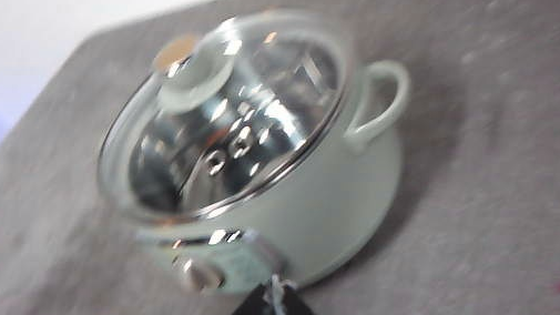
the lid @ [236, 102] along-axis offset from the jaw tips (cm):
37.0
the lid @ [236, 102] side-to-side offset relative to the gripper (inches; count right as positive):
-1.6
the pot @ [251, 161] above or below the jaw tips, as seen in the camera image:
above
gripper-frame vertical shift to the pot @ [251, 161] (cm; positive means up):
-7.3
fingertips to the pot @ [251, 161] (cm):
36.8
